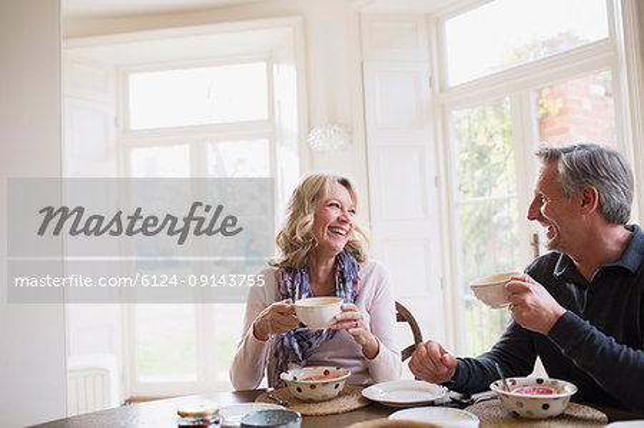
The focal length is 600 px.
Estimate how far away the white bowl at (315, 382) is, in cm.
139.0
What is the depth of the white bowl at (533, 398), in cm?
117.3
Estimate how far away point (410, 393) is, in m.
1.417
